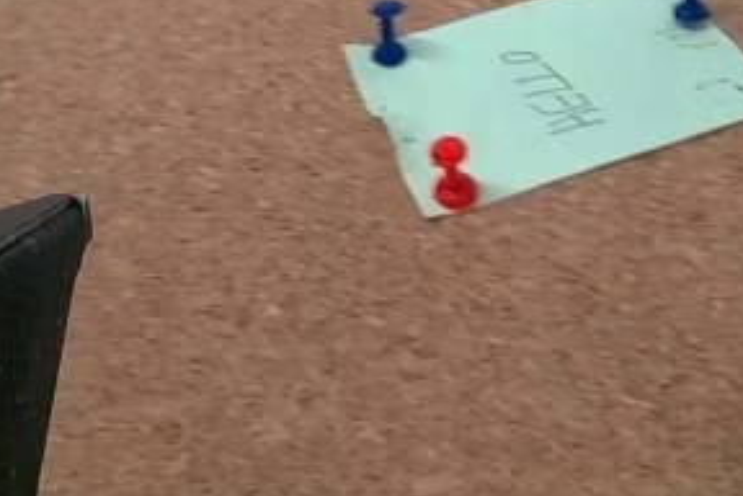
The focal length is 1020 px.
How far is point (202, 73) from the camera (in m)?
0.215
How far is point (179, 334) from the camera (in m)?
0.167
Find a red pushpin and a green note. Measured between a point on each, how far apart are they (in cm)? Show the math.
Red pushpin: pixel (452, 174), depth ≈ 18.3 cm
Green note: pixel (568, 83), depth ≈ 20.1 cm
Gap in the image plane ≈ 3.0 cm
Depth gap = 20.1 - 18.3 = 1.8 cm
Total distance = √(gap in the image plane² + depth gap²) = √(3.0² + 1.8²) = 3.5 cm
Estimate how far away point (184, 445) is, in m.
0.153
